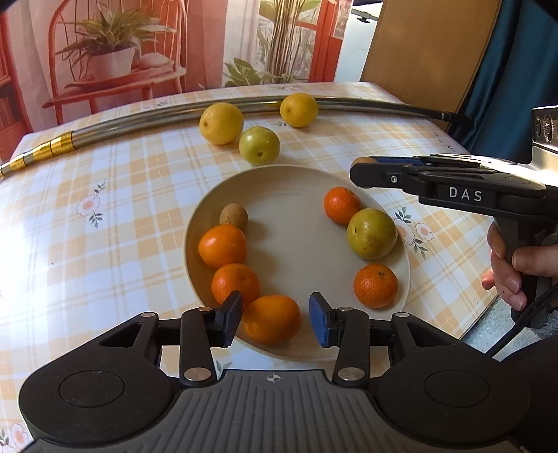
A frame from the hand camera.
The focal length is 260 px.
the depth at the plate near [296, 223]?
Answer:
Roughly 10.1 inches from the viewpoint.
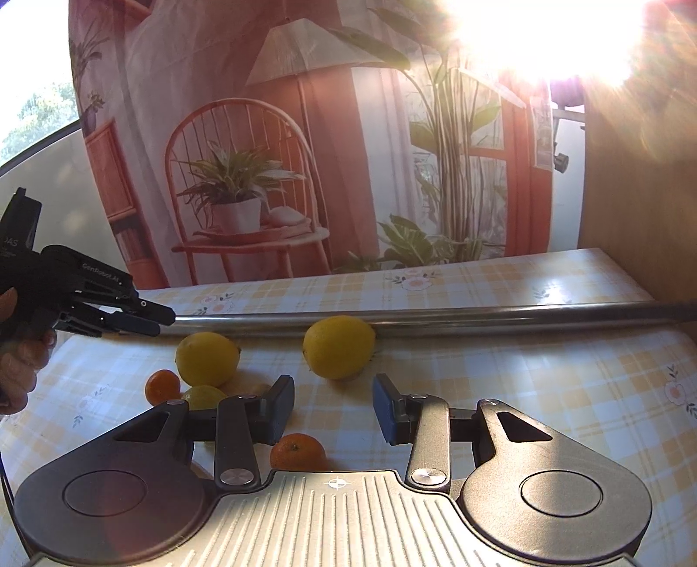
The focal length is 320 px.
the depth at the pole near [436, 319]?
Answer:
Roughly 11.6 inches from the viewpoint.
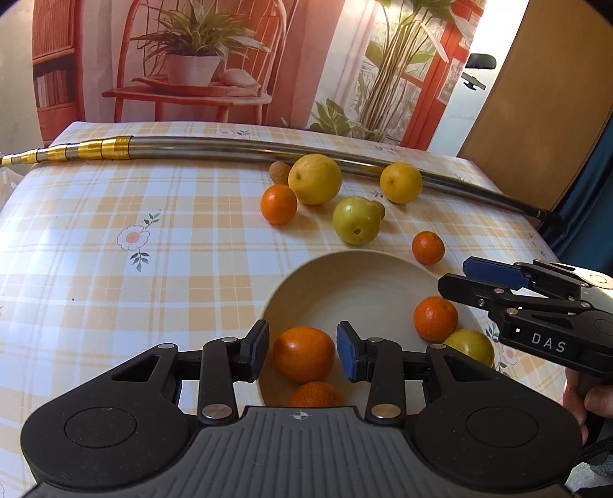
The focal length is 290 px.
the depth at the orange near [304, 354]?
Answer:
Roughly 6.3 inches from the viewpoint.
